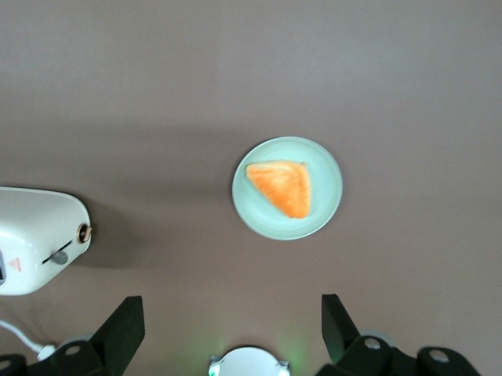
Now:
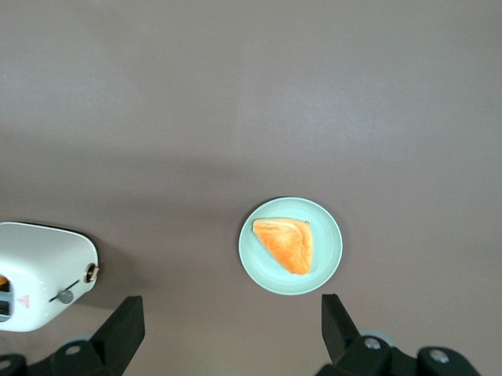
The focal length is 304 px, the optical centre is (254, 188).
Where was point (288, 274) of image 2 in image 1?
[286, 219]
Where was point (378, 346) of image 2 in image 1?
on the gripper
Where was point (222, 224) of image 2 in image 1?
[214, 173]
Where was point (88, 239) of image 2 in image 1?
[76, 199]
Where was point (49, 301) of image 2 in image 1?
[43, 262]
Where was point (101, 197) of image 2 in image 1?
[83, 155]
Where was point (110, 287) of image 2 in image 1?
[106, 246]
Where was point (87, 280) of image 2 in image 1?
[81, 241]
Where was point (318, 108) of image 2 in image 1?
[308, 35]
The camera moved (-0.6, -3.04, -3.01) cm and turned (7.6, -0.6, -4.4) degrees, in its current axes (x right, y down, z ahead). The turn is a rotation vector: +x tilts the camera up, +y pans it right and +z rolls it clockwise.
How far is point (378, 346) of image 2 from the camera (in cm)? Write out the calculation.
Same point in image 1: it moves with the camera, so can't triangulate
Estimated depth ~ 9.2 cm
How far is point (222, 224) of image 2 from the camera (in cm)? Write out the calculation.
Same point in image 1: (214, 173)
Lens distortion: small
Without the rotation = (214, 173) rotated by (-7.6, 0.6, 4.4) degrees = (217, 210)
Shift in y = 210 - 224 = -14 px
Pixels from centre = 210 - 188 = 22 px
Depth = (focal length * move down - pixels from centre * move ahead) / shift = (304 * (-3.04) - 22 * (-3.01)) / (-14) = (-924.16 - (-66.22)) / (-14) = -857.94 / (-14) = 61.3 cm
